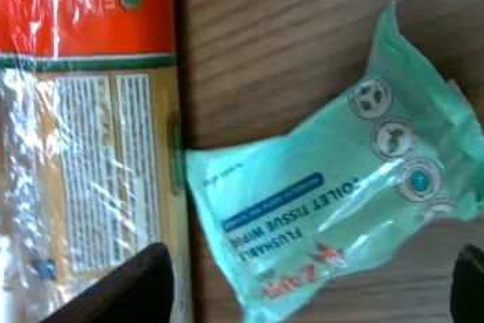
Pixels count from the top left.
The gap from the gripper tips to the toilet tissue wipes packet at (x=335, y=197) is around 5 centimetres.
The in-plane displacement between the gripper axis and the red-ended packet at (x=65, y=10) amounts to 9 centimetres to the left and 4 centimetres up.
The fingertips would draw even with the red-ended packet at (x=65, y=10) after a forward move of 8 centimetres.
